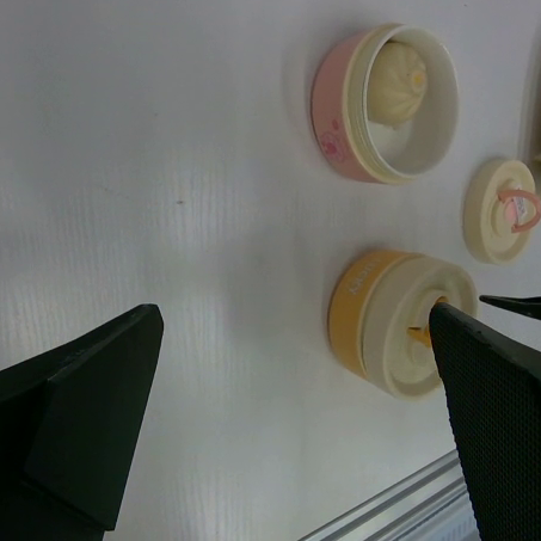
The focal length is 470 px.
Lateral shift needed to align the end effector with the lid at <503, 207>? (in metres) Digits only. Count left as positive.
-0.227
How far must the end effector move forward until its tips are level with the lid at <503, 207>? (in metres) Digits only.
0.280
